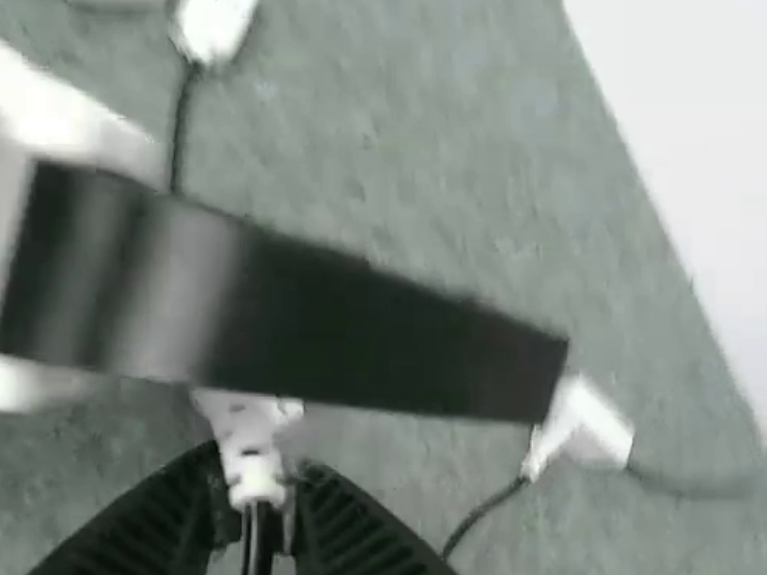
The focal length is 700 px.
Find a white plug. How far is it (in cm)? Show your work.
Position in the image: (213, 19)
Edges: (180, 2), (249, 27)
Size in the image = √((249 - 180)² + (27 - 2)²) = 73 px
Physical size ≈ 3.6 cm
Distance = focal length · physical size / size in the image = 700 · 3.6 / 73 = 34.5 cm
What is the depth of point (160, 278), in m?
0.073
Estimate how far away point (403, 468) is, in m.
0.347
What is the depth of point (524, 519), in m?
0.371
